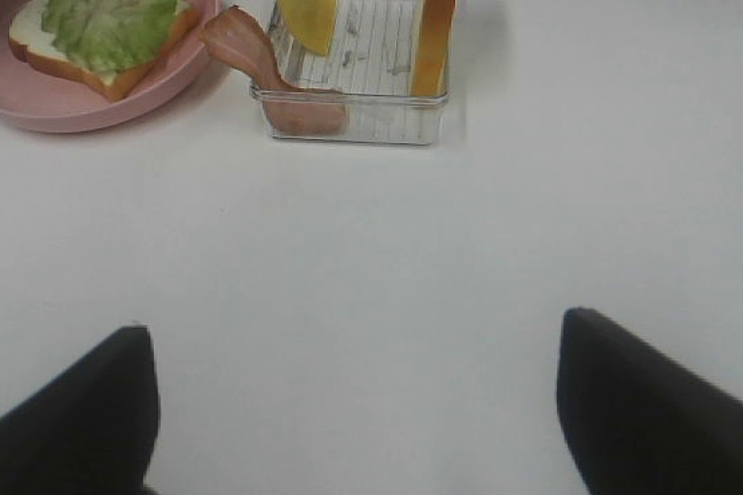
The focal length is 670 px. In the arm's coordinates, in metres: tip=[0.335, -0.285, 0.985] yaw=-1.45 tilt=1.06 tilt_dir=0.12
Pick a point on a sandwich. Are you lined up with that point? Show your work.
Sandwich: pixel (107, 16)
Where the gripper would land, going straight down: below the picture
Error right in the picture ≈ -0.169 m
Error up in the picture ≈ 0.364 m
Picture right, in the arm's axes = (cos(yaw), sin(yaw)) = (cos(-1.45), sin(-1.45)) = (0.121, -0.993)
Picture up, in the arm's axes = (-sin(yaw), cos(yaw)) = (0.993, 0.121)
Move = error right × picture right + error up × picture up = -0.169 × (0.121, -0.993) + 0.364 × (0.993, 0.121) = (0.341, 0.212) m
Goal = tip + move = (0.335, -0.285) + (0.341, 0.212) = (0.676, -0.073) m
Length of the move = √(0.341² + 0.212²) = 0.402 m
Lined up (within 0.02 m)? 0.402 ≥ 0.02, so no
